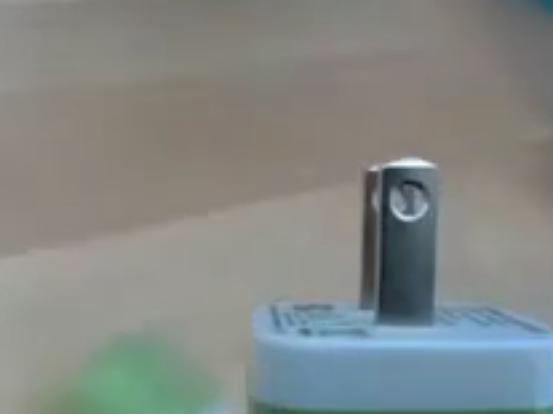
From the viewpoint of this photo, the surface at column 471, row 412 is 81 mm away.
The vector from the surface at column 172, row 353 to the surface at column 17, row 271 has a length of 49 mm.
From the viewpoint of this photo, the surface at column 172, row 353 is 251 mm away.
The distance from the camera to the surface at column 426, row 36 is 362 mm.
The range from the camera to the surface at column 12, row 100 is 267 mm.
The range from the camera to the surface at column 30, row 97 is 270 mm.
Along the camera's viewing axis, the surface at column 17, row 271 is 243 mm out.
